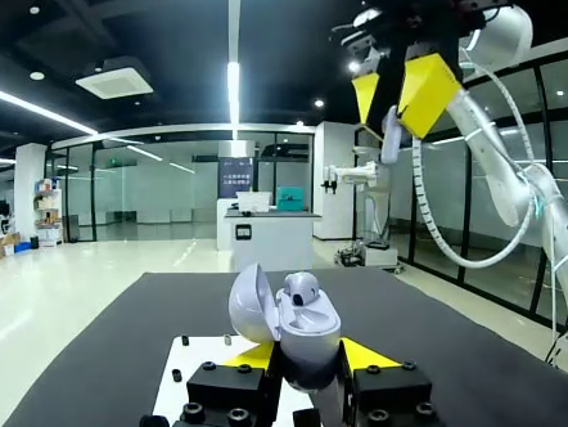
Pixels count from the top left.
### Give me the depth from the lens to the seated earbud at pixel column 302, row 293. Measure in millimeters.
It's 113 mm away.

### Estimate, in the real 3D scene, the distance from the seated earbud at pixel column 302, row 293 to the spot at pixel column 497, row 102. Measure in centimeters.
Straight line: 302.6 cm.

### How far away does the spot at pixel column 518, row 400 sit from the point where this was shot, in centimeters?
Roughly 15.1 cm.

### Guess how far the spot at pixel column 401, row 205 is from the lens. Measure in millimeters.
Estimated at 3486 mm.

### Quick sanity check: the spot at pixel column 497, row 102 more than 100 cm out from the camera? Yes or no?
yes

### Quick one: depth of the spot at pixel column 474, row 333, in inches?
The depth is 12.7 in.

